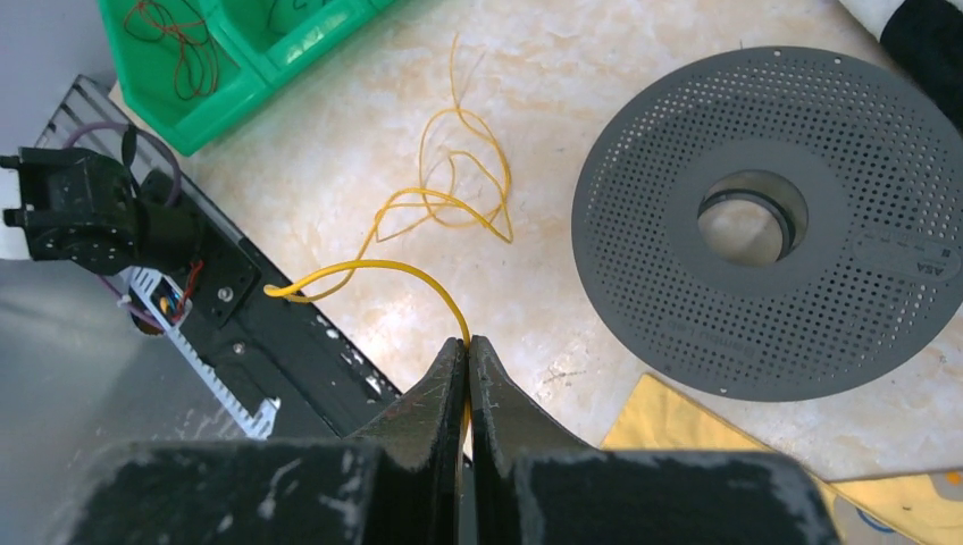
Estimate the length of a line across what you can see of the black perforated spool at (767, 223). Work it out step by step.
True size ≈ 19.6 cm
Opposite edges: (767, 48), (767, 400)
Size in pixels = 400 - 48 = 352 px
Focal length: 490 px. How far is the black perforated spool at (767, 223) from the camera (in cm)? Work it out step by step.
Distance = focal length * true size / size in pixels = 490 * 19.6 / 352 = 27.3 cm
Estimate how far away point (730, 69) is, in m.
0.282
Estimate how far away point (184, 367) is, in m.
0.480
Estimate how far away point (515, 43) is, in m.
0.407
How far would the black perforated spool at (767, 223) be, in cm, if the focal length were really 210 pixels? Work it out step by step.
Distance = focal length * true size / size in pixels = 210 * 19.6 / 352 = 11.7 cm
